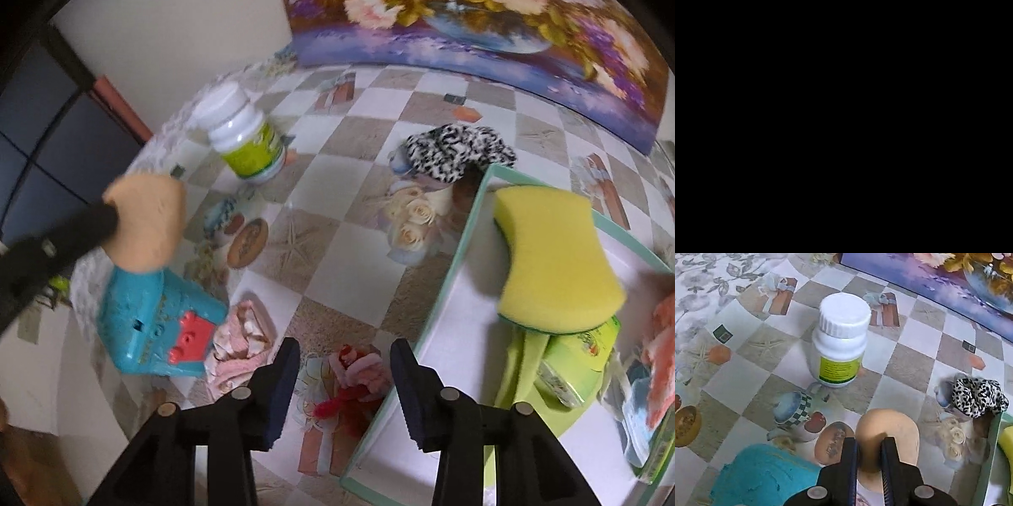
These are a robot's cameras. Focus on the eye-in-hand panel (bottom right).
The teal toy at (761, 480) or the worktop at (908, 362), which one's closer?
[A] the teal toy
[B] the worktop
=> A
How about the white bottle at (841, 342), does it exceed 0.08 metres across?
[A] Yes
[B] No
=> B
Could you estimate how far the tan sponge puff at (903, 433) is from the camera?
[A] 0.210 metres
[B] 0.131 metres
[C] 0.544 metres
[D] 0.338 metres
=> B
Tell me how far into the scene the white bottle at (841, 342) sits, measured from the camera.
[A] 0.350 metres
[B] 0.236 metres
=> B
